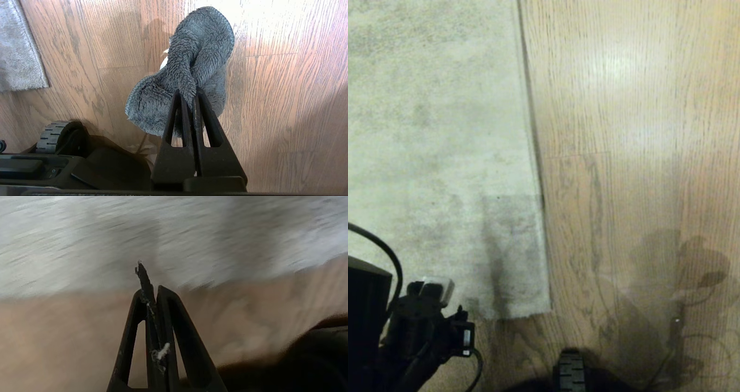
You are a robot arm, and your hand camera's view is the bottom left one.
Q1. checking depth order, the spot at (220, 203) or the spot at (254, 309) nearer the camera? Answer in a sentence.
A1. In the depth comparison of the spot at (220, 203) and the spot at (254, 309), the closer one is the spot at (220, 203).

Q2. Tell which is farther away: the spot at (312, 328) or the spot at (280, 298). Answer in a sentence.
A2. Depth comparison of the spot at (312, 328) and the spot at (280, 298): the farther is the spot at (312, 328).

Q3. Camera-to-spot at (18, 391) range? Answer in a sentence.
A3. From the viewpoint of this photo, the spot at (18, 391) is 352 millimeters away.

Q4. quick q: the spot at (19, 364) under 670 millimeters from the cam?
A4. yep

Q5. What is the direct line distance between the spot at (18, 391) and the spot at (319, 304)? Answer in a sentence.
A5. A string stretched from the spot at (18, 391) to the spot at (319, 304) would measure 354 millimeters.

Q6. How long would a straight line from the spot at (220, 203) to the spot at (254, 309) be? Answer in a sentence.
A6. The estimated distance from the spot at (254, 309) to the spot at (220, 203) is 146 millimeters.

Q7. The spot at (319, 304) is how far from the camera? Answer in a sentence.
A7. In camera coordinates, the spot at (319, 304) has a depth of 312 millimeters.

